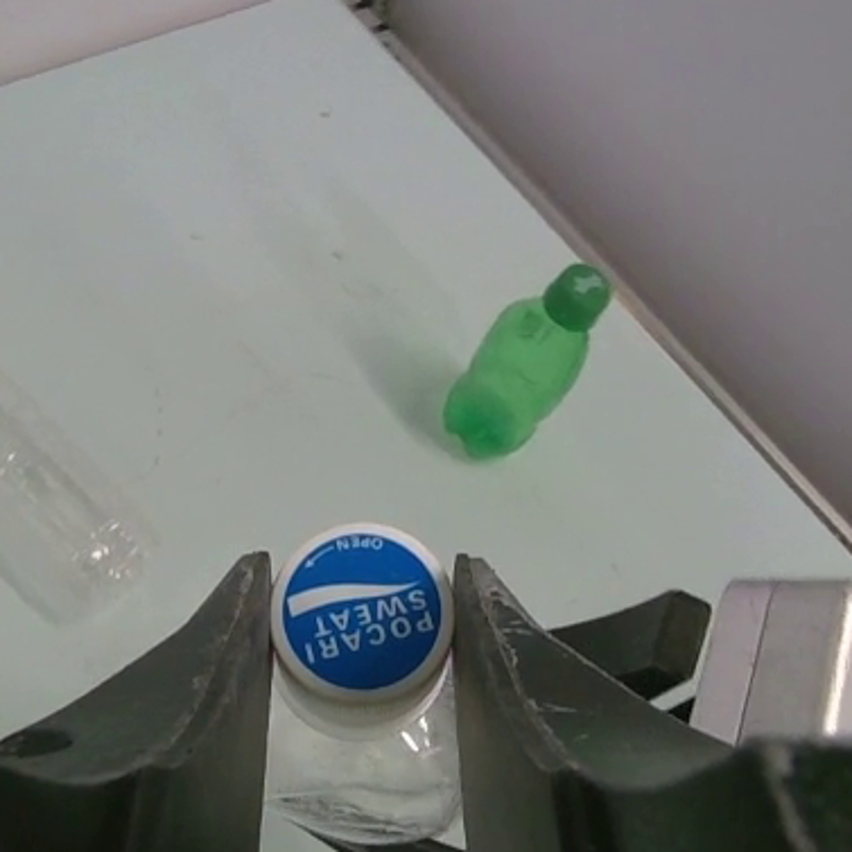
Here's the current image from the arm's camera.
Suppose a sound pulse were emitted from the camera. Which would it hit later, the blue-topped cap at [362, 593] or the green bottle at [529, 358]? the green bottle
Which one would be too big for the other's tight-fitting case, the blue-topped cap at [362, 593] or the green bottle at [529, 358]? the green bottle
Would the green cap at [579, 294] have to move leftward in the picture to reach its centre? yes
If the green cap at [579, 294] and the green bottle at [529, 358] were moved into a crowded drawer, which would need the larger clear patch, the green bottle at [529, 358] or the green cap at [579, 294]? the green bottle
Flicking between left and right images of a stereo camera here, which would appear to jump more: the blue-topped cap at [362, 593] or the green cap at [579, 294]? the blue-topped cap
If the green bottle at [529, 358] and the blue-topped cap at [362, 593] traded places in a tray, with the green bottle at [529, 358] moving to where the blue-topped cap at [362, 593] is, which way in the image would the green bottle at [529, 358] move, right or left? left
